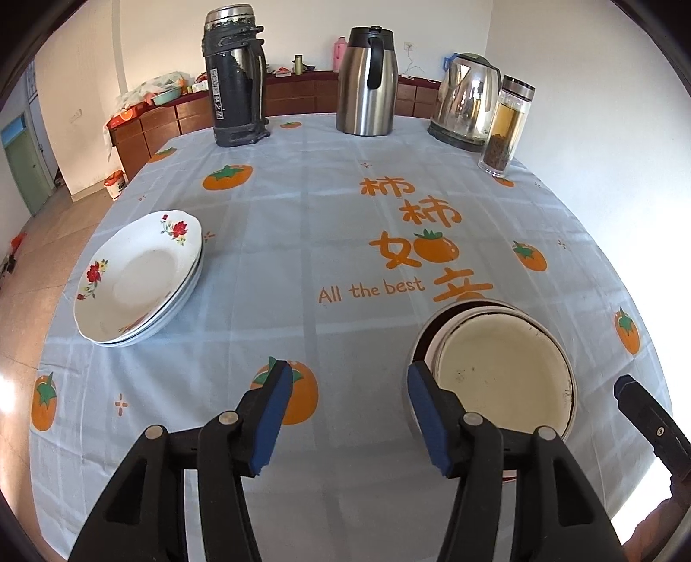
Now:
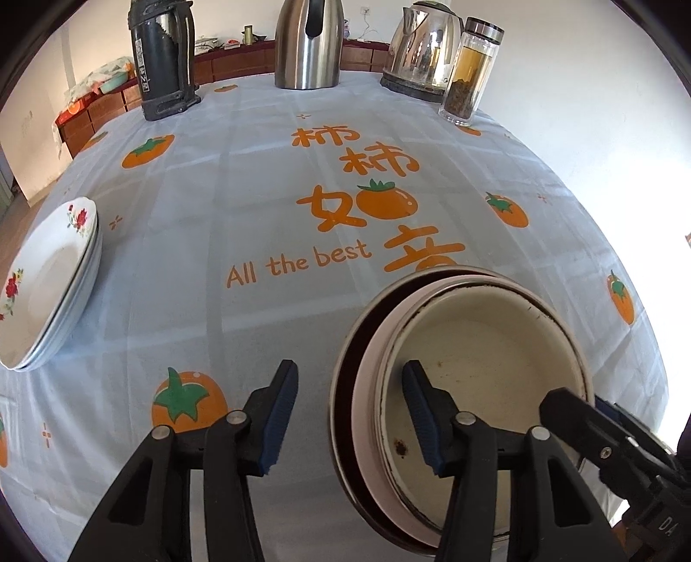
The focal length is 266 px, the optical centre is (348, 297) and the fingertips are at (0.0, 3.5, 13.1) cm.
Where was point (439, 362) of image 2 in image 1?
[472, 367]
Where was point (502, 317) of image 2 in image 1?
[514, 338]
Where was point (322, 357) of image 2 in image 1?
[388, 357]
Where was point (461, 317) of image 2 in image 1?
[485, 336]
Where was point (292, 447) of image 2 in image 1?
[364, 418]
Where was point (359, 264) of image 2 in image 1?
[416, 295]
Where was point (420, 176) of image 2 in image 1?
[462, 227]
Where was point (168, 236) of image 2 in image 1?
[263, 257]
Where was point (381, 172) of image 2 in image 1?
[432, 223]
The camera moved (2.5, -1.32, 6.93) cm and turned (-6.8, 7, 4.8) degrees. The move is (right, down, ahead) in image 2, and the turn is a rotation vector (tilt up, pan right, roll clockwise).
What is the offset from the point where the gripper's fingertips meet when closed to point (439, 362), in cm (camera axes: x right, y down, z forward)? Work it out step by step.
Same point in image 1: (472, 367)
Lens distortion: too large to triangulate
Estimated depth ≈ 12.1 cm
Right of the camera ≈ 4.4 cm
Down from the camera ≈ 3.1 cm
From the fingertips = (right, down, depth) − fingertips = (4.4, 3.1, 12.1) − (0.0, 3.5, 13.1) = (4.4, -0.4, -1.0) cm
Would closing now pinch that exact spot? maybe
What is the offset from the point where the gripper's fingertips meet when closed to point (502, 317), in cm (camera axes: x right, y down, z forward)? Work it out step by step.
Same point in image 1: (514, 338)
Lens distortion: too large to triangulate
Estimated depth ≈ 11.7 cm
Right of the camera ≈ 7.7 cm
Down from the camera ≈ 1.0 cm
From the fingertips = (right, down, depth) − fingertips = (7.7, 1.0, 11.7) − (0.0, 3.5, 13.1) = (7.7, -2.5, -1.4) cm
Would closing now pinch that exact spot? no
